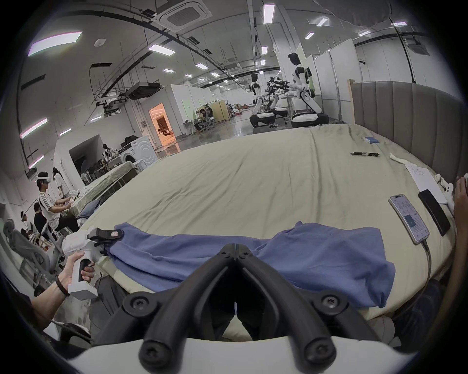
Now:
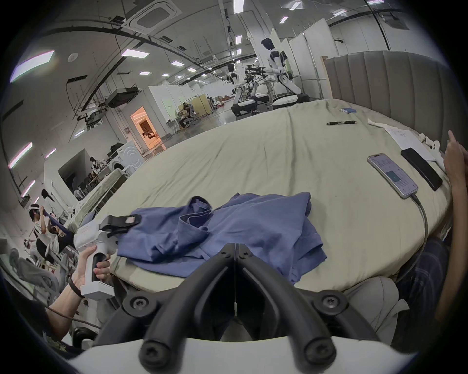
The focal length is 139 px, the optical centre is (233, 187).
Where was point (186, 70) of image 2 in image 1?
[209, 74]
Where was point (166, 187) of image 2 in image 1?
[180, 195]
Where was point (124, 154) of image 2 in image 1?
[138, 147]
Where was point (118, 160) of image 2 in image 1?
[130, 152]
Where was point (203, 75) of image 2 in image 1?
[225, 81]
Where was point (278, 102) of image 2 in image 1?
[298, 119]
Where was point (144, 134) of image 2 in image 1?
[160, 130]
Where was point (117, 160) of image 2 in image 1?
[130, 152]
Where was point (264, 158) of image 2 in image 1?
[289, 183]
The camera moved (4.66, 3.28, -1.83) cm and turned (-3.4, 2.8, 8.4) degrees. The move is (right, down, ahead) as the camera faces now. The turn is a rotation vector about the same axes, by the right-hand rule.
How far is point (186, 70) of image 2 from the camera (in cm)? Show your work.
Match in image 1: (209, 74)
Lens distortion: too large to triangulate
Depth by eye ≈ 567.3 cm
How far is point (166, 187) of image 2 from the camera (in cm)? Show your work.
Match in image 1: (180, 195)
Lens distortion: too large to triangulate
Depth by eye ≈ 51.4 cm
